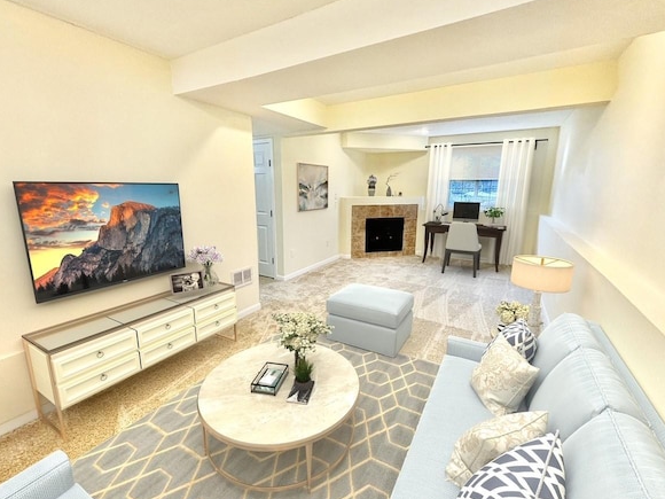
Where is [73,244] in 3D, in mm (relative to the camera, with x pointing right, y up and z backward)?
(-1745, 34, -1979)

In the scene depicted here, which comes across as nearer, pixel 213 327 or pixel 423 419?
pixel 423 419

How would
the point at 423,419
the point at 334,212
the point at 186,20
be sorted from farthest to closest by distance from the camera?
1. the point at 334,212
2. the point at 186,20
3. the point at 423,419

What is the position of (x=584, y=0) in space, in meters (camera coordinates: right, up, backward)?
(1.05, 1.05, -1.25)

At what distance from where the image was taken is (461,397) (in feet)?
5.32

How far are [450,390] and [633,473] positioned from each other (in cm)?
94

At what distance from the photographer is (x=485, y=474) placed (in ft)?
3.07

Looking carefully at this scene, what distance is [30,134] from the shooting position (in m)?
1.77

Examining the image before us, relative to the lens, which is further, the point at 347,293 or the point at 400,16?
the point at 347,293

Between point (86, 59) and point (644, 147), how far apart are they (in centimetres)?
361

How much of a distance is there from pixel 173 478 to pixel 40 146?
2.11m

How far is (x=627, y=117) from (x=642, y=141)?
0.43 metres

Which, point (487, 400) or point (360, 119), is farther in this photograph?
point (360, 119)

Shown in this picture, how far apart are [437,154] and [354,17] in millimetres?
4725

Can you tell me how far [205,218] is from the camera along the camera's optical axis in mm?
2928

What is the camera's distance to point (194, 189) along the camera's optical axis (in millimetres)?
2772

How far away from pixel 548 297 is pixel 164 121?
4358mm

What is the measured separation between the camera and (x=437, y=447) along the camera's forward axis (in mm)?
1313

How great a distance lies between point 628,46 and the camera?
219cm

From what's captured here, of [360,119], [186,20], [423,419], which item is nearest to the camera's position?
[423,419]

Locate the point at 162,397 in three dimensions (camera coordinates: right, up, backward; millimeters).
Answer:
(-1236, -1067, -2180)

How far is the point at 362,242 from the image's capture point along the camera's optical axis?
6305 mm

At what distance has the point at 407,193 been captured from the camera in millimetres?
6683
